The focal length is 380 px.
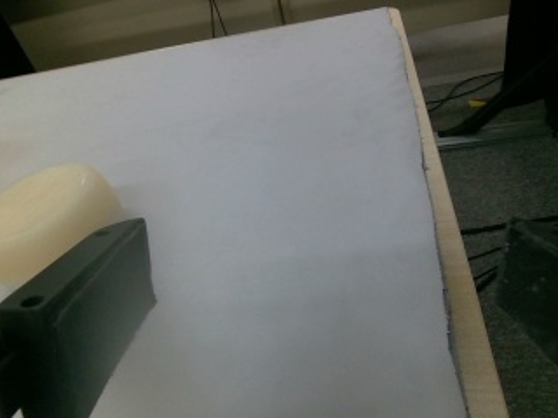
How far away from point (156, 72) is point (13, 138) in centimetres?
14.5

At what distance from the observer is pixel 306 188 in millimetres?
200

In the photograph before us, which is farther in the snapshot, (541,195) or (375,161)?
(541,195)

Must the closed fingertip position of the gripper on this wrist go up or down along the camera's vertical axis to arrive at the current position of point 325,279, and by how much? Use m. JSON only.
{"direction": "down", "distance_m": 0.023}

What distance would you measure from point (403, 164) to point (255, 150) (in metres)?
0.091

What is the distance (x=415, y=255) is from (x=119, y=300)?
115 mm

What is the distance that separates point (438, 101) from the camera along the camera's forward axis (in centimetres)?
148.1

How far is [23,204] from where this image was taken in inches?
7.16

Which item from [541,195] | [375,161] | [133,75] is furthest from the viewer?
[541,195]

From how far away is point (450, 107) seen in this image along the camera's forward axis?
1434 millimetres

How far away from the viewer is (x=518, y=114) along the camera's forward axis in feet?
4.337

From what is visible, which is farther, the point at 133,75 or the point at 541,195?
the point at 541,195

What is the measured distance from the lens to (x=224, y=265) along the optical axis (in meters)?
0.174

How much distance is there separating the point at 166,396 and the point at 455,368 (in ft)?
0.325

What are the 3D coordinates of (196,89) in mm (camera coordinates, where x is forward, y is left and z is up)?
(332, 72, 104)

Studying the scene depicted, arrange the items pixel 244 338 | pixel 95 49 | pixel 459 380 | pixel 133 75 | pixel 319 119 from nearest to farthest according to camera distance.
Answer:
pixel 459 380 < pixel 244 338 < pixel 319 119 < pixel 133 75 < pixel 95 49

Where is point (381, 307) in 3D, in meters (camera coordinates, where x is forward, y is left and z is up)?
(0.140, -0.038, -0.037)

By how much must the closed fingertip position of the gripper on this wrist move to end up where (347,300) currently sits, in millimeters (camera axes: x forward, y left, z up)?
(33, -15, -29)

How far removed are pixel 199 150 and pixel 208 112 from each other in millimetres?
54

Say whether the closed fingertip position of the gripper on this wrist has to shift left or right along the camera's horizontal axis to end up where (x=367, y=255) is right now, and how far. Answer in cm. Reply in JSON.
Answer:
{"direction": "right", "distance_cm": 2.5}

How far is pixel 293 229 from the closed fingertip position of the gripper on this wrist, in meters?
0.068

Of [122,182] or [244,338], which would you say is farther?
[122,182]

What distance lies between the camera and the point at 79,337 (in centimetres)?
6.6

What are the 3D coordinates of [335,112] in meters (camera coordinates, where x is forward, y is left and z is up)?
(0.250, -0.038, 0.064)

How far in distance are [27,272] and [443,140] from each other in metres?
1.373

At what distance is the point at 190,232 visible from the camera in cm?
19.6

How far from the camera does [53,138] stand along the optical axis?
0.328 meters
